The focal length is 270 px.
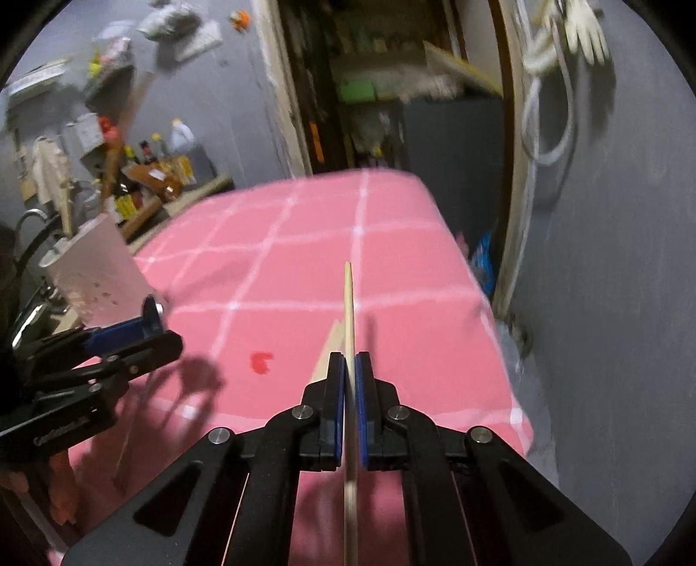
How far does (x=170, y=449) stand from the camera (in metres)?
0.13

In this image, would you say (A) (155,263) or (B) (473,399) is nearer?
(B) (473,399)

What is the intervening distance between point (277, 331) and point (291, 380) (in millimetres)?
47

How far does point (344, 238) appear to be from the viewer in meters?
0.28

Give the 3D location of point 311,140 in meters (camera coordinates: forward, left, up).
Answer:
(0.803, 0.114, 0.510)

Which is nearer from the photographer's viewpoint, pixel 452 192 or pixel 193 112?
pixel 193 112

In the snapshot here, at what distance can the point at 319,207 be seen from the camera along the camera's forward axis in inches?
13.79

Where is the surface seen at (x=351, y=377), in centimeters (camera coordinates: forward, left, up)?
(11.4, -0.3, -3.8)

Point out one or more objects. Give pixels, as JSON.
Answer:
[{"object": "single wooden chopstick", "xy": [348, 301]}]

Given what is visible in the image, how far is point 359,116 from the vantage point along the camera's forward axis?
163.9cm

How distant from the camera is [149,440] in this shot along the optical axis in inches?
5.24

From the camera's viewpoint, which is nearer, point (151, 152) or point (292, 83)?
point (292, 83)

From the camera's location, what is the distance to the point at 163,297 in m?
0.26

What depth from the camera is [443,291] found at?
0.20m

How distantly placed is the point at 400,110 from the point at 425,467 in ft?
3.95

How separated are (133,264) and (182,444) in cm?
18.3

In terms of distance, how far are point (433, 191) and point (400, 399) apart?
113.2cm

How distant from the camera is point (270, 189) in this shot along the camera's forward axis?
44.0 centimetres
